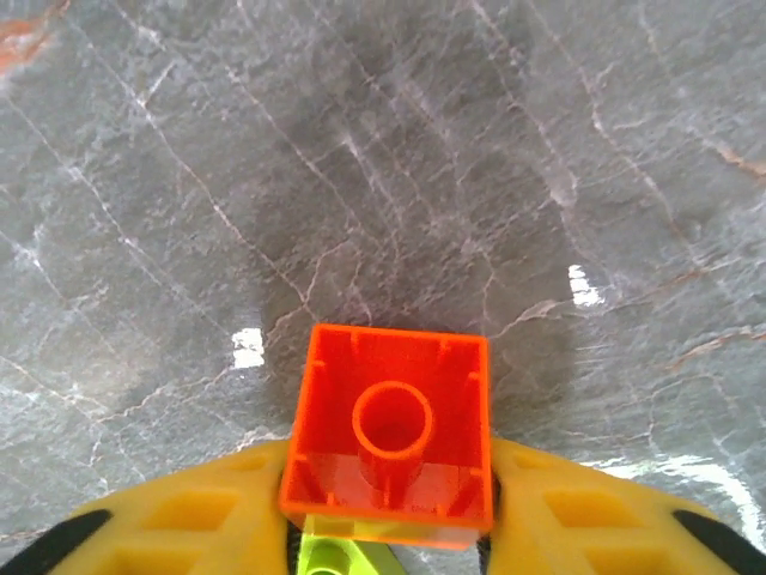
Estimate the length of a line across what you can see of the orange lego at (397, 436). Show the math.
Real size ≈ 3.1 cm
Edges: (295, 429), (488, 443)
Size in the image = √((488 - 295)² + (443 - 429)²) = 194 px
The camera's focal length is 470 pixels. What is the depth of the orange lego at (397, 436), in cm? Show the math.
Depth = focal length · real size / size in the image = 470 · 3.1 / 194 = 7.5 cm
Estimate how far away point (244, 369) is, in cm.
9.7
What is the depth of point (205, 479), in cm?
7.2
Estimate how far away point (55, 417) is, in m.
0.11
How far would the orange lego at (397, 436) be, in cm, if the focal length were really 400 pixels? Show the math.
Depth = focal length · real size / size in the image = 400 · 3.1 / 194 = 6.4 cm
